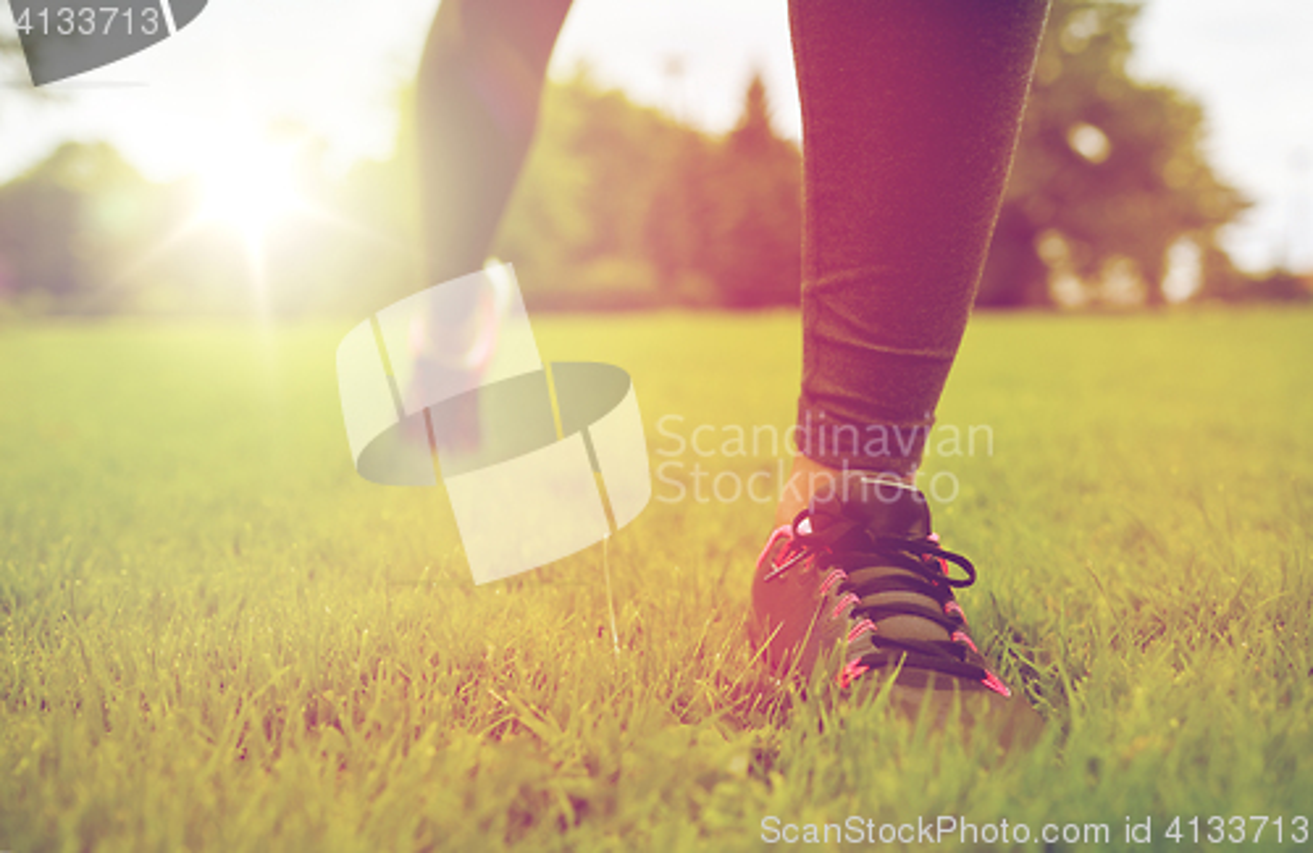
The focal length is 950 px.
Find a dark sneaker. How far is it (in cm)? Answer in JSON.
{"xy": [878, 602], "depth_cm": 45.7}
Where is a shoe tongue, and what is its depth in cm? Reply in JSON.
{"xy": [873, 505], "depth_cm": 47.7}
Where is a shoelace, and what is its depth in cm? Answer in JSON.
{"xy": [894, 576], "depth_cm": 47.0}
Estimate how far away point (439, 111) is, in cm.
67.2
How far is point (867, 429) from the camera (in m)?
0.49
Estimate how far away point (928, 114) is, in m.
0.45
